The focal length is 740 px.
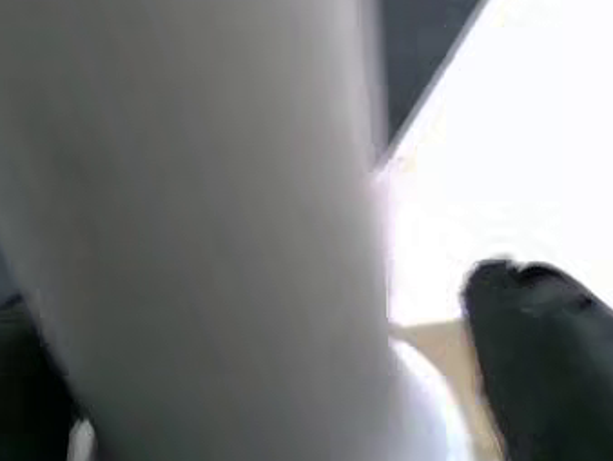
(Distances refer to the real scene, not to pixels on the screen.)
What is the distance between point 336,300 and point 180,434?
0.068ft

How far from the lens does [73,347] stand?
69 mm

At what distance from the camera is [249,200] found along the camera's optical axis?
5.9 centimetres

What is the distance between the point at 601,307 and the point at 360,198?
0.107ft

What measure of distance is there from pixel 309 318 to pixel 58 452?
0.033 m

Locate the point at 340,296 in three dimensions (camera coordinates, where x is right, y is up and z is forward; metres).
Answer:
(0.003, -0.006, 0.070)

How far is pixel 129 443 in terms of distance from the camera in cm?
7.6

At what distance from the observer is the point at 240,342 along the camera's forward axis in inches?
2.60

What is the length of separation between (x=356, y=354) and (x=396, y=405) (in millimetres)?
15

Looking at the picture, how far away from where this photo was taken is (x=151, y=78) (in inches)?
2.07

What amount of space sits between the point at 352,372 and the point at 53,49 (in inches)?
1.71

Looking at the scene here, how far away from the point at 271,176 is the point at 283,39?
0.011m

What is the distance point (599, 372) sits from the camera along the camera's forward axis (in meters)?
0.073

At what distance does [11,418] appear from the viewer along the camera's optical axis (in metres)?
0.069

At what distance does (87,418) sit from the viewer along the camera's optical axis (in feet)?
0.260

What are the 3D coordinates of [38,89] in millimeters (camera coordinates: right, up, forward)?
(-20, 10, 53)

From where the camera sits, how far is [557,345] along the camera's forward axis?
79mm

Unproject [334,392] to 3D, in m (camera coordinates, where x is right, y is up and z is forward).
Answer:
(0.003, -0.016, 0.075)
